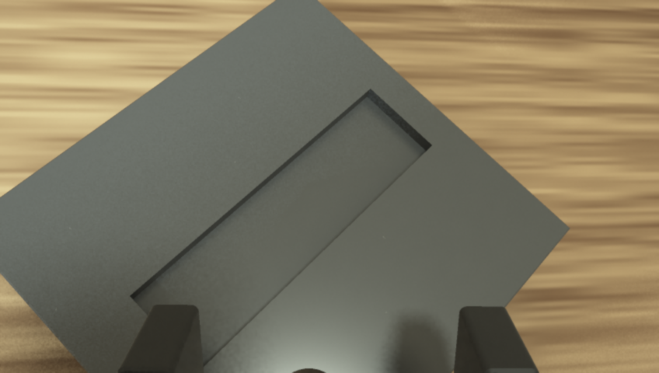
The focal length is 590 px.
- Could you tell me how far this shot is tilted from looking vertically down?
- 23°.
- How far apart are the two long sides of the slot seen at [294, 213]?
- 0.025 metres.
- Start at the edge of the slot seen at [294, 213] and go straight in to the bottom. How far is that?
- 0.005 metres.
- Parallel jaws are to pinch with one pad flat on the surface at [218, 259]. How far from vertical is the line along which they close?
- 0°.
